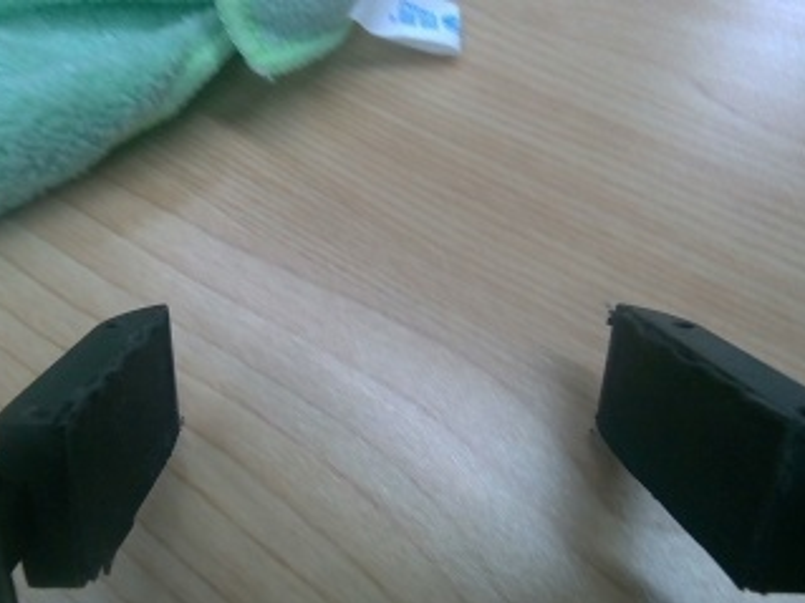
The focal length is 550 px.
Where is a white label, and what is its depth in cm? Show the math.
Location: (435, 29)
Edges: (364, 27), (460, 27)
Span in the image = 460 − 364 = 96 px
Physical span ≈ 2.6 cm
Depth = focal length × physical span ÷ span in the image = 550 × 2.6 ÷ 96 = 14.9 cm
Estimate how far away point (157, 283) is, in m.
0.119
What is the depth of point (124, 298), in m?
0.118
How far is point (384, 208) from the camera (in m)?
0.125
